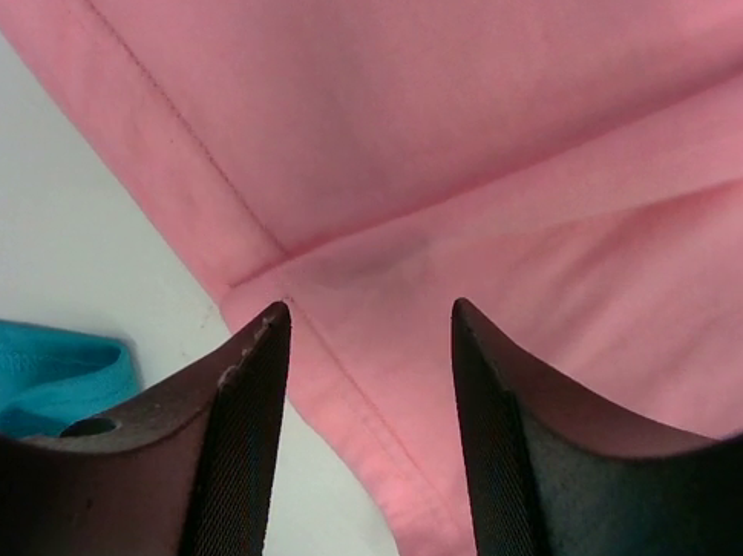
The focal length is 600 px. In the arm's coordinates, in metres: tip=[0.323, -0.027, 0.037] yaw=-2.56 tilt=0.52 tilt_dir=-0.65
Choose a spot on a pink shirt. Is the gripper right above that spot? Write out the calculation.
Pink shirt: at (486, 98)
Where the gripper would land: (383, 268)
Error right in the image: about 0.027 m
Error up in the image: about 0.050 m
Image right, in the arm's axes = (cos(yaw), sin(yaw)) = (cos(-2.56), sin(-2.56)) = (-0.836, -0.549)
Image up, in the arm's axes = (-sin(yaw), cos(yaw)) = (0.549, -0.836)
Move = error right * image right + error up * image up = 0.027 * (-0.836, -0.549) + 0.050 * (0.549, -0.836) = (0.005, -0.057) m
Goal = tip + move = (0.323, -0.027) + (0.005, -0.057) = (0.328, -0.084) m
Distance to move = sqrt(0.005^2 + (-0.057)^2) = 0.057 m
Lined up (within 0.02 m)? 0.057 >= 0.02, so no
